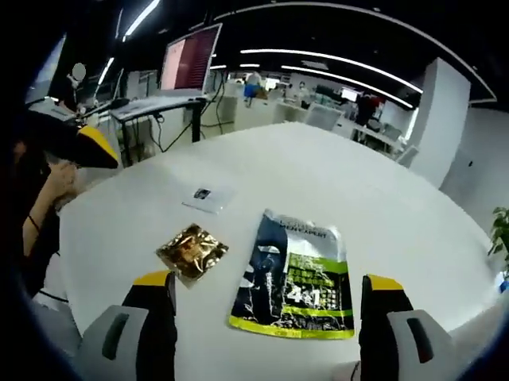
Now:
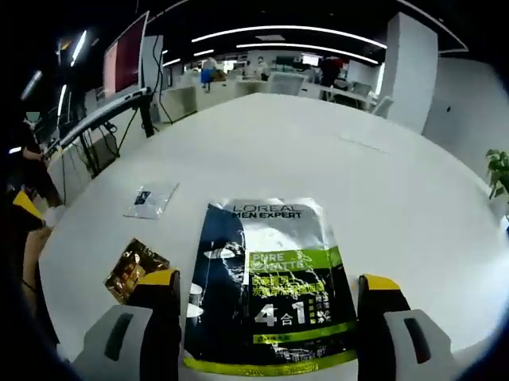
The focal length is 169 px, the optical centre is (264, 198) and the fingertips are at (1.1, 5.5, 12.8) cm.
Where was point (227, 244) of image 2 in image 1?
[275, 244]
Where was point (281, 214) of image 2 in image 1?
[312, 232]
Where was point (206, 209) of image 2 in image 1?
[261, 217]
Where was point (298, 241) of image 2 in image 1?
[321, 252]
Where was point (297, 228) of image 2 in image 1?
[321, 244]
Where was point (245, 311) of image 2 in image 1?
[282, 289]
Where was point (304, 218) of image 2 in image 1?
[327, 239]
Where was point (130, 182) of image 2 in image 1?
[186, 176]
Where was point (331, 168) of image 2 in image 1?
[352, 207]
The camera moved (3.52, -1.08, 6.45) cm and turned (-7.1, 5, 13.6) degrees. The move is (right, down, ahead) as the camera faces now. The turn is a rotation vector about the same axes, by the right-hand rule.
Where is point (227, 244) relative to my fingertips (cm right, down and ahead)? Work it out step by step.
In image 1: (275, 244)
Lens distortion: small
With the camera's turn undone = (275, 244) rotated by (7.1, -5, -13.6) degrees = (268, 220)
Disparity in x = 268 - 227 = 41 px
Pixels from centre = 268 - 264 = 4 px
Depth = (focal length * move right - pixels from centre * move ahead) / disparity = (169 * 3.52 - 4 * 6.45) / 41 = (594.88 - 25.8) / 41 = 569.08 / 41 = 13.9 cm
Right of the camera: about -3.2 cm
Down from the camera: about 4.0 cm
From the fingertips = (right, down, depth) - fingertips = (-3.2, 4.0, 13.9) - (1.1, 5.5, 12.8) = (-4.3, -1.5, 1.1) cm
Between the fingers? maybe
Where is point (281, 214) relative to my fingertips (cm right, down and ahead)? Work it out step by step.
In image 1: (312, 232)
Lens distortion: too large to triangulate
Estimated depth: about 16.2 cm
Right of the camera = (x - centre x) * depth / focal length = (281 - 264) * 16.2 / 169 = 1.6 cm
Down from the camera = (y - centre y) * depth / focal length = (214 - 198) * 16.2 / 169 = 1.5 cm
From the fingertips = (right, down, depth) - fingertips = (1.6, 1.5, 16.2) - (1.1, 5.5, 12.8) = (0.5, -4.0, 3.4) cm
Between the fingers? no
